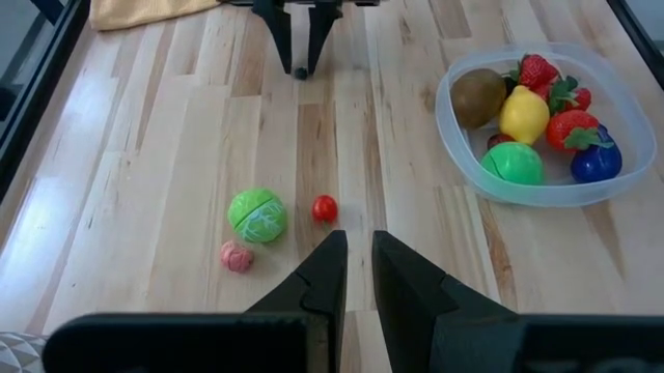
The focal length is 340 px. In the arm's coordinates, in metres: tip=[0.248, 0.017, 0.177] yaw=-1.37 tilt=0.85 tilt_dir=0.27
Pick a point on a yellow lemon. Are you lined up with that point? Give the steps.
Yellow lemon: at (524, 110)
Where the gripper would land if lowered vertically: (366, 322)
Error right in the picture ~ 0.152 m
Error up in the picture ~ 0.174 m
Picture right, in the arm's axes = (cos(yaw), sin(yaw)) = (cos(-1.37), sin(-1.37)) = (0.199, -0.980)
Picture up, in the arm's axes = (-sin(yaw), cos(yaw)) = (0.980, 0.199)
Move = error right * picture right + error up * picture up = 0.152 * (0.199, -0.980) + 0.174 * (0.980, 0.199) = (0.201, -0.114) m
Target = tip + move = (0.248, 0.017) + (0.201, -0.114) = (0.449, -0.097) m
Length of the move = sqrt(0.201**2 + (-0.114)**2) = 0.231 m
Lined up (within 0.02 m)? 0.231 >= 0.02, so no
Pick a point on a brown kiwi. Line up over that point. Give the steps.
Brown kiwi: at (477, 92)
Where the gripper would land if lowered vertically: (366, 322)
Error right in the picture ~ 0.112 m
Error up in the picture ~ 0.196 m
Picture right, in the arm's axes = (cos(yaw), sin(yaw)) = (cos(-1.37), sin(-1.37)) = (0.199, -0.980)
Picture up, in the arm's axes = (-sin(yaw), cos(yaw)) = (0.980, 0.199)
Move = error right * picture right + error up * picture up = 0.112 * (0.199, -0.980) + 0.196 * (0.980, 0.199) = (0.214, -0.071) m
Target = tip + move = (0.248, 0.017) + (0.214, -0.071) = (0.462, -0.054) m
Length of the move = sqrt(0.214**2 + (-0.071)**2) = 0.225 m
Lined up before the move (within 0.02 m)? 0.225 >= 0.02, so no
